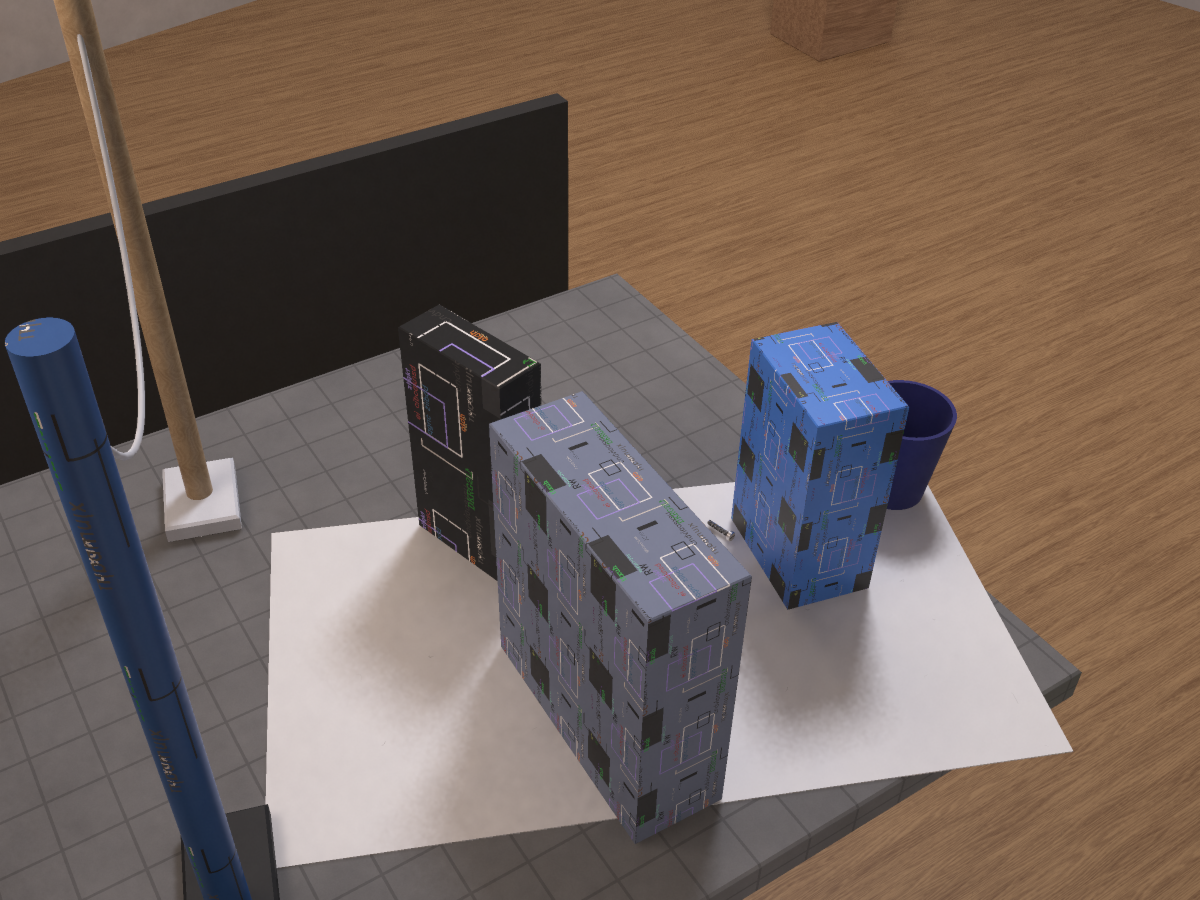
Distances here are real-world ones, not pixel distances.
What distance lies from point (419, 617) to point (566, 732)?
0.148m

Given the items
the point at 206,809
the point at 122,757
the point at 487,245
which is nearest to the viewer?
the point at 206,809

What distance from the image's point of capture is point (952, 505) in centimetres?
218.4

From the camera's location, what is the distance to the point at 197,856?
64.9 cm

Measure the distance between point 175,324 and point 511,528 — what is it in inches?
19.43

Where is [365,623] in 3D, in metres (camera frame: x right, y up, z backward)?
(-0.161, -0.119, -0.879)

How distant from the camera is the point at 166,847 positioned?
748 mm

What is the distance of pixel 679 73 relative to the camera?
345.6 centimetres

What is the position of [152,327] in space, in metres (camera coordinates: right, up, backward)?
(-0.296, 0.081, -0.846)

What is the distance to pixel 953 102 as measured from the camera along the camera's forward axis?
3349mm

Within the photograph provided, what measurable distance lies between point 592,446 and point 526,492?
0.045 metres

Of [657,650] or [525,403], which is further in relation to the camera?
[525,403]

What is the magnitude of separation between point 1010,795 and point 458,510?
3.805ft

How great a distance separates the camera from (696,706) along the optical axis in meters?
0.695

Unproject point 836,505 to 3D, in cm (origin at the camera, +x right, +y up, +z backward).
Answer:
(15.5, -3.6, -83.8)

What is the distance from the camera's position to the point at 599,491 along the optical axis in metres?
0.692

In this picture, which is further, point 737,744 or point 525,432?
point 737,744

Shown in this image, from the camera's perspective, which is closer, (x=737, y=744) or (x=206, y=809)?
(x=206, y=809)

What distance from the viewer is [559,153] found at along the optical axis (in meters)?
1.233

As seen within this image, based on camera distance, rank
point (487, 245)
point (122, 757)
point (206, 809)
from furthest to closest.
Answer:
point (487, 245)
point (122, 757)
point (206, 809)

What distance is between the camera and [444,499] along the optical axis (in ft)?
2.966

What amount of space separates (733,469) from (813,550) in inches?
6.29

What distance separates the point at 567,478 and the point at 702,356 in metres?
0.442
